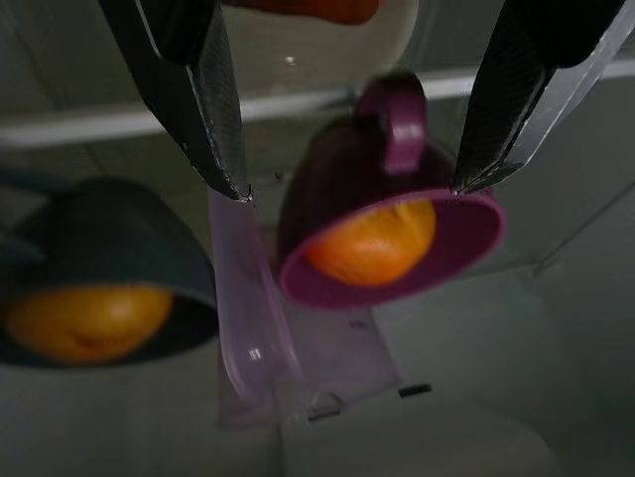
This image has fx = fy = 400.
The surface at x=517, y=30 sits 7.3 centimeters from the camera.
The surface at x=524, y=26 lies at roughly 7.1 centimeters from the camera.
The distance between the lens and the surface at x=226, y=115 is 8.3 centimeters.
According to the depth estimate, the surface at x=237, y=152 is 9.6 centimeters from the camera.
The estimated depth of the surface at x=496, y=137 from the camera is 8.4 centimeters.
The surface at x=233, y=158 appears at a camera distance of 9.4 centimeters.
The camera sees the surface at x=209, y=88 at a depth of 7.2 centimeters.
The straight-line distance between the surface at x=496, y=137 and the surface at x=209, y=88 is 5.8 centimeters.
